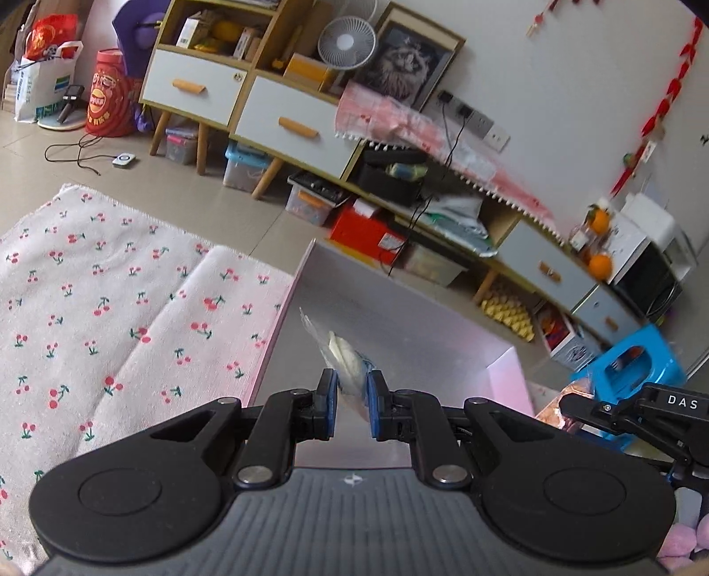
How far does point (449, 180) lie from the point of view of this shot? Estimated at 1026 mm.
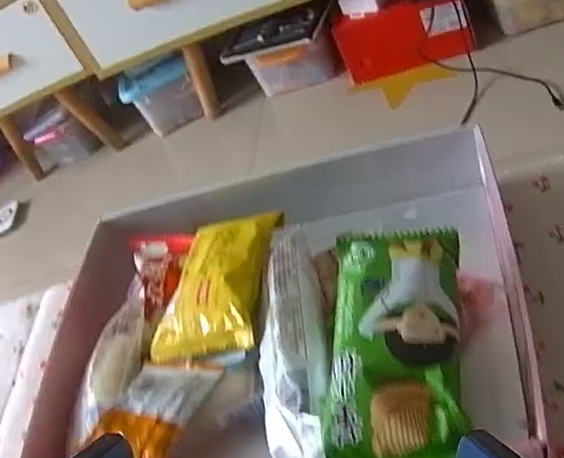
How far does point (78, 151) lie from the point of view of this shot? Estimated at 1351 mm.
